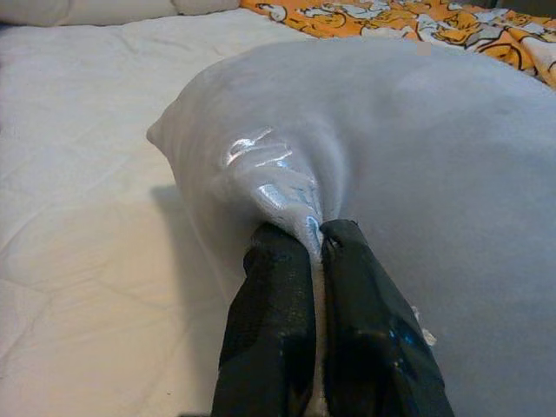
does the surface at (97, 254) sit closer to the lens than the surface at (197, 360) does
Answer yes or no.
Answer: No
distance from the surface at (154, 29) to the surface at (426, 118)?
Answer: 900 mm
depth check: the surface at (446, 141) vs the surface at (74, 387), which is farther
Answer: The surface at (74, 387)
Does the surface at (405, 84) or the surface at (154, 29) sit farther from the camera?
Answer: The surface at (154, 29)
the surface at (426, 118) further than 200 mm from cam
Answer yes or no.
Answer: No
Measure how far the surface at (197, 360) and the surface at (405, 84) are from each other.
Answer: 225 mm
